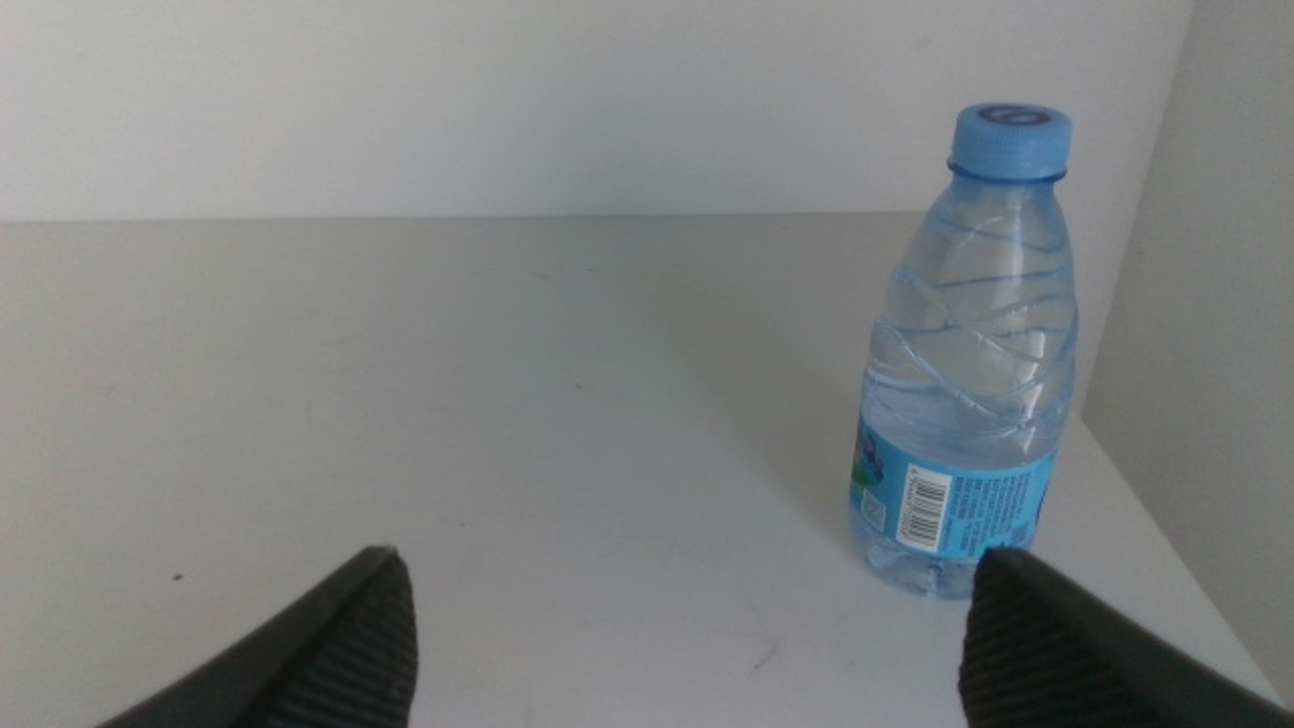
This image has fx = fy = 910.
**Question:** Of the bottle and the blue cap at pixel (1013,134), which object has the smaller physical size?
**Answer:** the blue cap

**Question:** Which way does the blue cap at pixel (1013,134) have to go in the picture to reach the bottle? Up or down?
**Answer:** down

